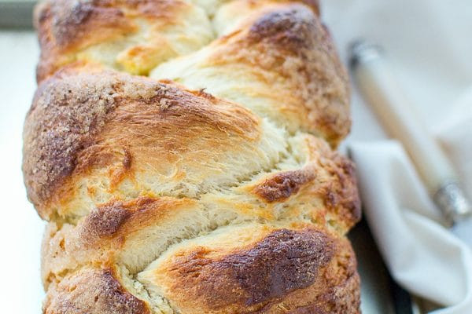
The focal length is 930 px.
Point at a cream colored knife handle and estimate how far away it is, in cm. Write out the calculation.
Position in the image: (407, 127)
Edges: (355, 44), (462, 217)
Apparent size = √((462 - 355)² + (217 - 44)²) = 203 px
Real size ≈ 9.5 cm
Depth = focal length × real size / apparent size = 930 × 9.5 / 203 = 43.5 cm
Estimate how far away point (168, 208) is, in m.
0.306
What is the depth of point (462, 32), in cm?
47.1
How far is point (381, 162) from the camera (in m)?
0.397
